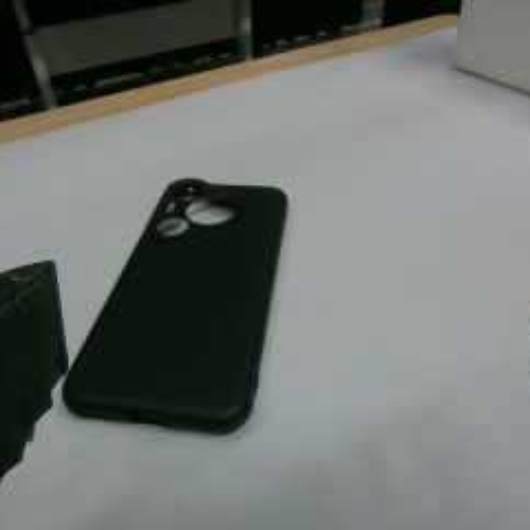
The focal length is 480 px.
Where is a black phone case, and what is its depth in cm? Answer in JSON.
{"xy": [166, 363], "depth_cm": 19.7}
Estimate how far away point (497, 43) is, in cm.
41.1
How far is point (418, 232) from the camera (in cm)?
27.3
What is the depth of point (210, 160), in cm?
34.4
